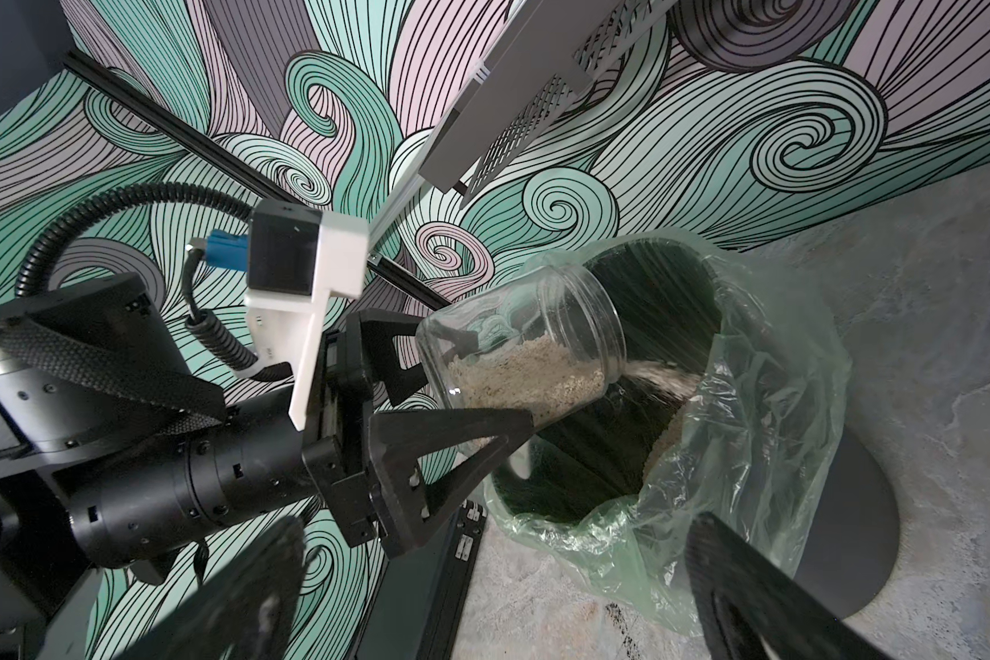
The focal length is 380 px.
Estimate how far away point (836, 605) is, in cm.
28.3
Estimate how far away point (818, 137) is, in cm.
39.7
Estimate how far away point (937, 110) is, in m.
0.346
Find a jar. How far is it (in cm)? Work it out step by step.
Position in the image: (528, 344)
Edge pixels: (433, 392), (617, 315)
Size in the image = √((617 - 433)² + (392 - 315)²) = 199 px
Real size ≈ 11.2 cm
Distance from the camera = focal length · real size / size in the image = 380 · 11.2 / 199 = 21.4 cm
